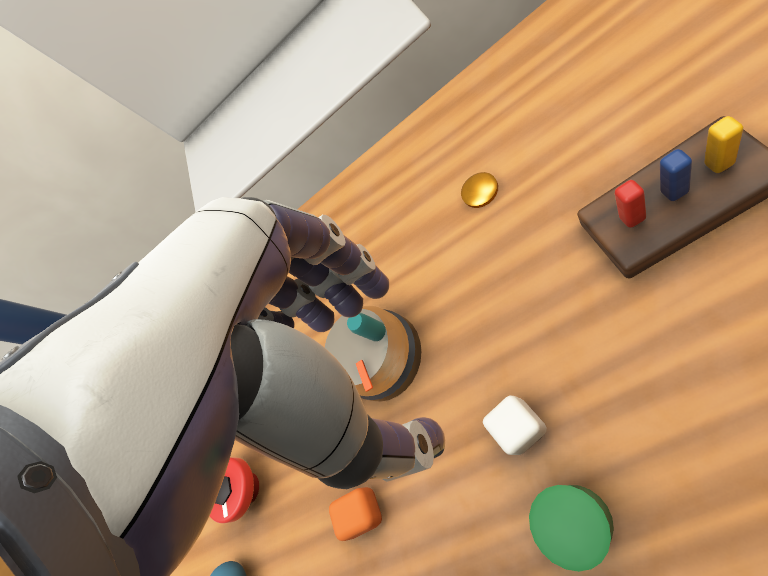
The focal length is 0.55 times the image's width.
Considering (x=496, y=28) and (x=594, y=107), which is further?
(x=496, y=28)

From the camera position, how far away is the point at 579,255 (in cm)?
38.9

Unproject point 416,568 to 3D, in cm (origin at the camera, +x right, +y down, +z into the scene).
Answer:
(2.8, 24.5, 37.8)

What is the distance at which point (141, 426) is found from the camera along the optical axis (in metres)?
0.07

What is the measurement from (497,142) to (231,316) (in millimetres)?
441

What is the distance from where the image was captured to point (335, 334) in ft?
1.45

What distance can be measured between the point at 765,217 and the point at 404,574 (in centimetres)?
41.1

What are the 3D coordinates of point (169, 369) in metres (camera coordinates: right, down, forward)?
(-0.038, 0.014, 0.076)

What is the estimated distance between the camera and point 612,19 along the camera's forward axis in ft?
1.46

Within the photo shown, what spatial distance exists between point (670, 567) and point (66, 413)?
372 mm

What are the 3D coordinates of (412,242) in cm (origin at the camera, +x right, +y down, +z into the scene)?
(3.2, -5.2, 49.1)

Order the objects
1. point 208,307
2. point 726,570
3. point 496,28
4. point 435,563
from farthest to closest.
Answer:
point 496,28 > point 435,563 > point 726,570 > point 208,307

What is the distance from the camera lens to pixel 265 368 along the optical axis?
0.312 feet

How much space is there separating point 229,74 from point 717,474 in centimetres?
81.0

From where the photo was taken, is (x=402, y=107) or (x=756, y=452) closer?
(x=756, y=452)

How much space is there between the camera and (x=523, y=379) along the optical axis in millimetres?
381

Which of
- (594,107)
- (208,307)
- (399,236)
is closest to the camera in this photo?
(208,307)

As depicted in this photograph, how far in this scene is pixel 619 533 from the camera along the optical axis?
0.31 meters

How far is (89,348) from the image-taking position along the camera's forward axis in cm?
7.2

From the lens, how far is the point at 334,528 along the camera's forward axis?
0.40 m

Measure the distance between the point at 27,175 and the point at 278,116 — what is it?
98.2 cm

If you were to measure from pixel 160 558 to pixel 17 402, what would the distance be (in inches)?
1.30

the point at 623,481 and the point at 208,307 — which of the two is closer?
the point at 208,307
